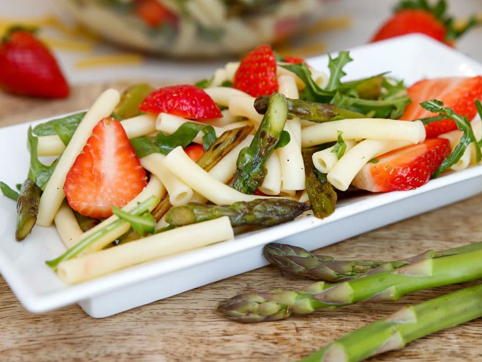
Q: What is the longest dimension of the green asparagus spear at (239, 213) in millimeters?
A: 50mm or so.
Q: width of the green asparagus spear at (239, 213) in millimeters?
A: 8mm
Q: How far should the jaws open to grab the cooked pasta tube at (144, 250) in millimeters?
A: About 8mm, judging by the image.
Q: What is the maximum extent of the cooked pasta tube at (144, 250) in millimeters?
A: It's 59mm long.
